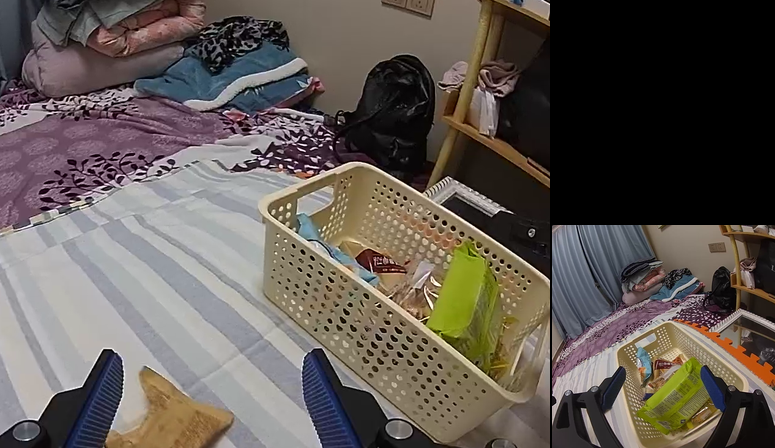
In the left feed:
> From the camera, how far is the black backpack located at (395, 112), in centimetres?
91.4 cm
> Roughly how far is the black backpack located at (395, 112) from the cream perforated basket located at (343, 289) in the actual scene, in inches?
29.4 in
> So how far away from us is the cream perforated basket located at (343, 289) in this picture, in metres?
0.302 m
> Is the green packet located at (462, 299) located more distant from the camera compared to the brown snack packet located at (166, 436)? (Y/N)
Y
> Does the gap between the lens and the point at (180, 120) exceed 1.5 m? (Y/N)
N
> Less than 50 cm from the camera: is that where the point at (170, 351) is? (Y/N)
Y
